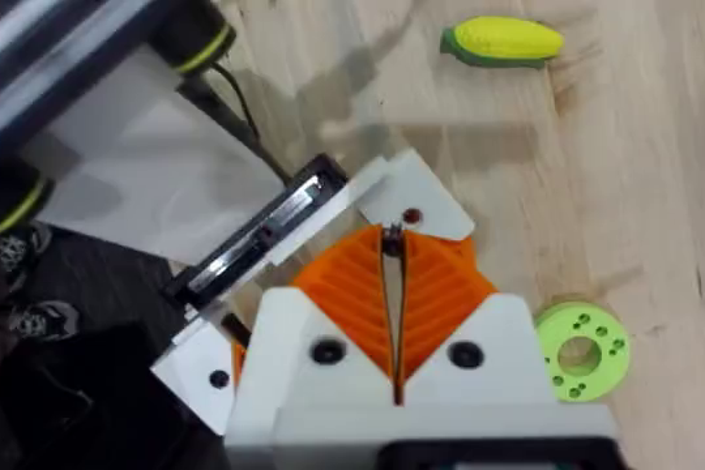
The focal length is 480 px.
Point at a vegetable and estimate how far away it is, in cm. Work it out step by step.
Location: (501, 39)
Opposite edges: (440, 40), (563, 43)
Span in pixels = sqrt((563 - 440)^2 + (43 - 40)^2) = 123 px
Real span ≈ 9.4 cm
Distance = focal length * real span / span in pixels = 480 * 9.4 / 123 = 36.7 cm
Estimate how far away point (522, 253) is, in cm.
41.7
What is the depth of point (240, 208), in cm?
20.9
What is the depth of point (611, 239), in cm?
41.2
